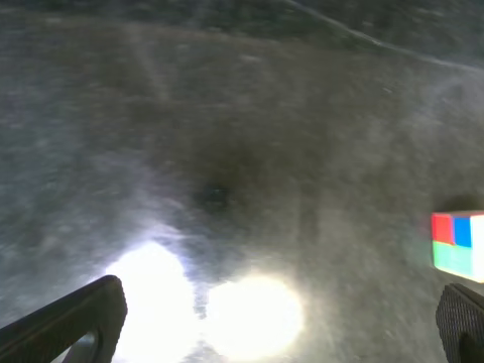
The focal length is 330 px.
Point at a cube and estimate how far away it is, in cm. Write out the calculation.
Position in the image: (480, 245)
Endpoints: (480, 212), (480, 282)
Size in the image = 282 − 212 = 70 px
Actual size ≈ 5.6 cm
Distance = focal length × actual size / size in the image = 330 × 5.6 / 70 = 26.4 cm
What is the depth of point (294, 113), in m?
0.281
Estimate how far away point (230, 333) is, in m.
0.257
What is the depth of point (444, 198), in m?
0.307
